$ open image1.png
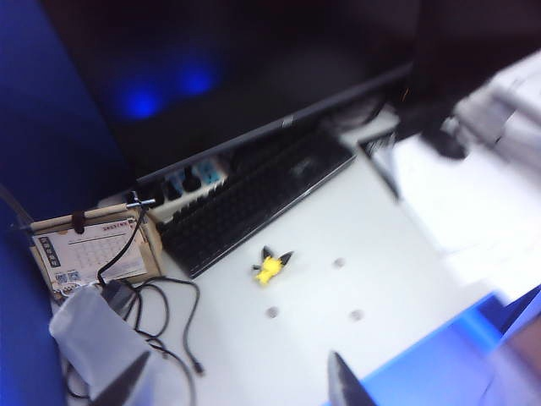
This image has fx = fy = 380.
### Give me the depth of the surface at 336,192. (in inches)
32.8 in

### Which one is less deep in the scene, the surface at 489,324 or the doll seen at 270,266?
the doll seen at 270,266

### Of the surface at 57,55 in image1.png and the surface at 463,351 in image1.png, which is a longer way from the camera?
the surface at 463,351 in image1.png

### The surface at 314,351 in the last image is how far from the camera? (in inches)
24.0 in

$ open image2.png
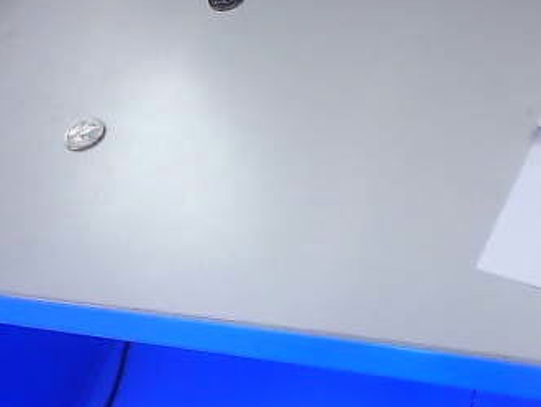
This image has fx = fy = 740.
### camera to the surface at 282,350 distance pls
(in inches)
10.3 in

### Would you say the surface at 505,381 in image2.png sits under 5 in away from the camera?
nope

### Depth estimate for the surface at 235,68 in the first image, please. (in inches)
25.1 in

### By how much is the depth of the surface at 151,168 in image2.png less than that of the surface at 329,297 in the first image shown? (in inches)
13.6 in

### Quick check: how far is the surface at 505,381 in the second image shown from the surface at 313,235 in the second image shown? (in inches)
3.4 in

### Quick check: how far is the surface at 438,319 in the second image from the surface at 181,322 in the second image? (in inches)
3.6 in

